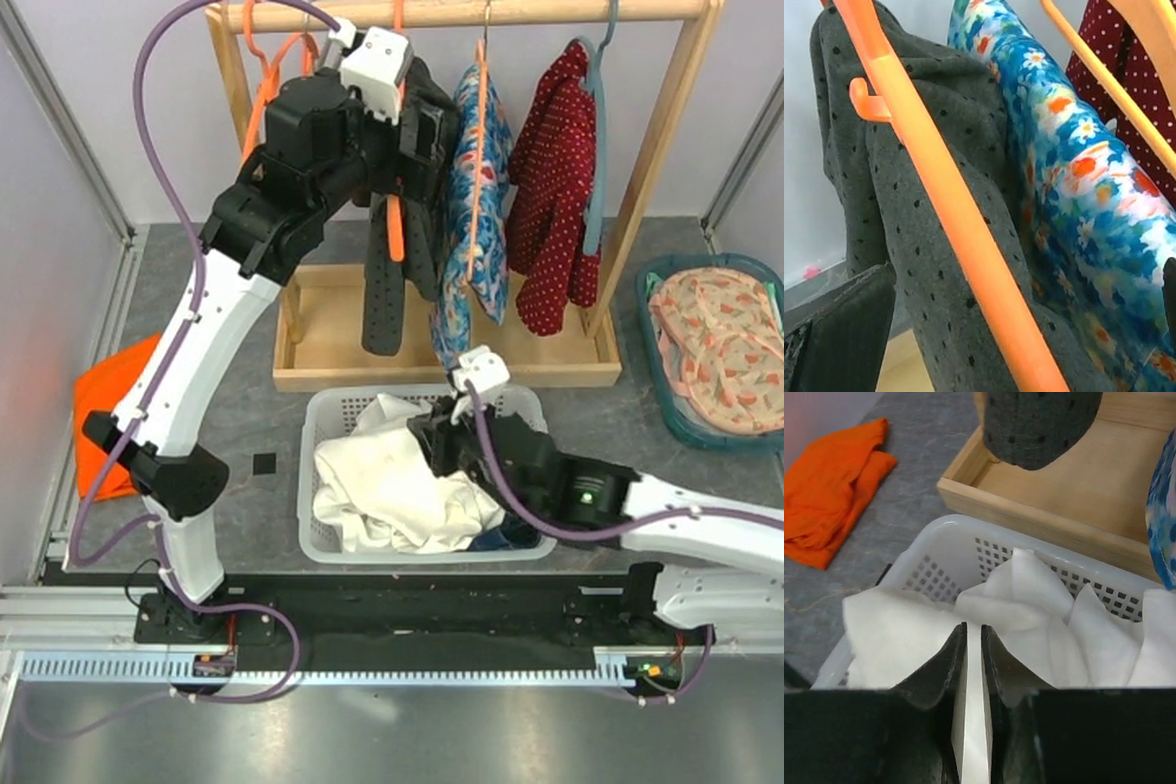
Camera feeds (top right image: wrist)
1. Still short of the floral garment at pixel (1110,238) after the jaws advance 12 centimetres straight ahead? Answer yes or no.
No.
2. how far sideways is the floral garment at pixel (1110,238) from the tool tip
Right 4 centimetres.
